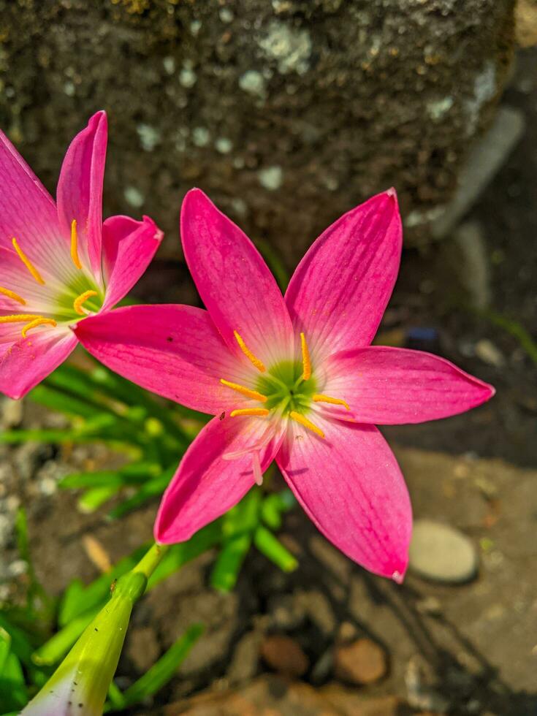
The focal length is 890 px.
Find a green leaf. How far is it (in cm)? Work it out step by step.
Pixel: (163, 668)
Edge pixels: (126, 706), (202, 625)
Size in pixels = √((202 − 126)² + (706 − 625)²) = 111 px
Actual size ≈ 2.3 cm
Distance = focal length × actual size ÷ size in pixels = 890 × 2.3 ÷ 111 = 18.4 cm
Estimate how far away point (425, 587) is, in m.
0.226
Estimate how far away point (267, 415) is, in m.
0.159
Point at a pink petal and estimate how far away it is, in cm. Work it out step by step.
Pixel: (165, 352)
Edge pixels: (83, 320), (242, 383)
Size in pixels = √((242 − 83)² + (383 − 320)²) = 171 px
Actual size ≈ 2.8 cm
Distance = focal length × actual size ÷ size in pixels = 890 × 2.8 ÷ 171 = 14.6 cm
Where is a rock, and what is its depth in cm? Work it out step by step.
Pixel: (442, 553)
Edge pixels: (413, 534), (475, 575)
Size in pixels = √((475 − 413)² + (575 − 534)²) = 74 px
Actual size ≈ 1.9 cm
Distance = focal length × actual size ÷ size in pixels = 890 × 1.9 ÷ 74 = 22.9 cm
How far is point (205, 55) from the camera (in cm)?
19.1
